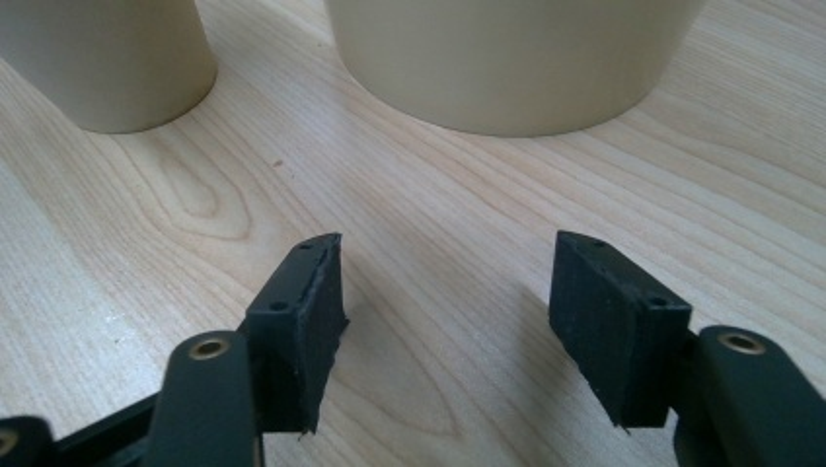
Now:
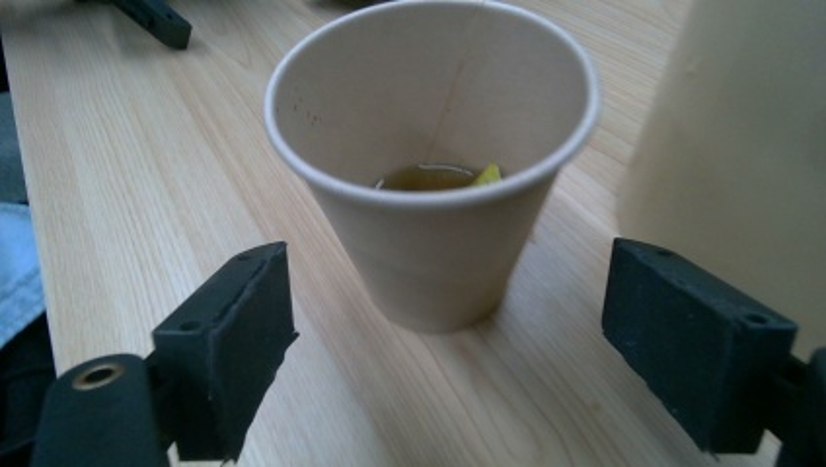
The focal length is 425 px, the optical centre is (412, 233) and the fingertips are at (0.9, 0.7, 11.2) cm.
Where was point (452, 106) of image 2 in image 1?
out of view
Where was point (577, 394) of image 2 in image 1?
[263, 157]
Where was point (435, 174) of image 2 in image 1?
out of view
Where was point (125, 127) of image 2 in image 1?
out of view
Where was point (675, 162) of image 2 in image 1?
out of view
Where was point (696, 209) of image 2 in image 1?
out of view
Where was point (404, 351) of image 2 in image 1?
[93, 150]
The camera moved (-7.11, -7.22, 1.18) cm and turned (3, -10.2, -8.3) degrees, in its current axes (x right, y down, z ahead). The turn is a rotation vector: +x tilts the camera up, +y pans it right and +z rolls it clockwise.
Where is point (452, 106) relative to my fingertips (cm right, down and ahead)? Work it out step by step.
Match in image 1: out of view, so can't triangulate
Depth by eye ≈ 13.5 cm
Right of the camera = (x - centre x) × depth / focal length = (452 - 412) × 13.5 / 425 = 1.3 cm
Down from the camera = (y - centre y) × depth / focal length = (106 - 233) × 13.5 / 425 = -4.0 cm
From the fingertips = (right, down, depth) - fingertips = (1.3, -4.0, 13.5) - (0.9, 0.7, 11.2) = (0.4, -4.7, 2.3) cm
Between the fingers? no
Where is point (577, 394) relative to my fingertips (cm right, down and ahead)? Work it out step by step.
Match in image 1: (263, 157)
Lens distortion: small
With the camera's turn undone = (263, 157) rotated by (-3, 10.2, 8.3) degrees = (355, 168)
Parallax in y = 168 - 394 = -226 px
Pixels from centre = 168 - 233 = -65 px
Depth = (focal length × move down - pixels from centre × move ahead) / parallax = (425 × (-7.22) - (-65) × 1.18) / (-226) = (-3068.5 - (-76.7)) / (-226) = -2991.8 / (-226) = 13.2 cm
Right of the camera = (x - centre x) × depth / focal length = (577 - 412) × 13.2 / 425 = 5.1 cm
Down from the camera = (y - centre y) × depth / focal length = (394 - 233) × 13.2 / 425 = 5.0 cm
From the fingertips = (right, down, depth) - fingertips = (5.1, 5.0, 13.2) - (0.9, 0.7, 11.2) = (4.2, 4.3, 2.0) cm
Between the fingers? no
